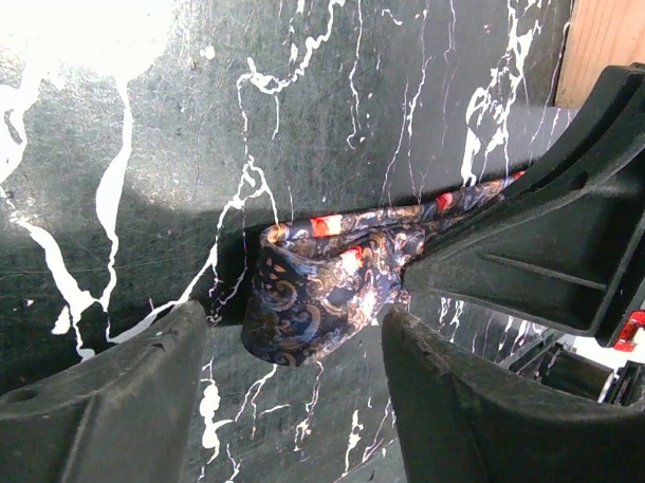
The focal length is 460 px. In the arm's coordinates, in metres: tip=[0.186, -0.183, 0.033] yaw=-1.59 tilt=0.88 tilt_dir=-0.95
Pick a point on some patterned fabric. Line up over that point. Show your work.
Patterned fabric: pixel (333, 259)
Spot straight below the gripper: (291, 312)
Error right in the image ~ 0.013 m
Error up in the image ~ 0.016 m
Image right, in the arm's axes = (cos(yaw), sin(yaw)) = (cos(-1.59), sin(-1.59)) = (-0.019, -1.000)
Image up, in the arm's axes = (-sin(yaw), cos(yaw)) = (1.000, -0.019)
Move = error right * image right + error up * image up = 0.013 * (-0.019, -1.000) + 0.016 * (1.000, -0.019) = (0.016, -0.013) m
Target = tip + move = (0.186, -0.183) + (0.016, -0.013) = (0.202, -0.196) m
Length of the move = sqrt(0.016**2 + (-0.013)**2) = 0.021 m
Lined up already (within 0.02 m)? 0.021 >= 0.02, so no
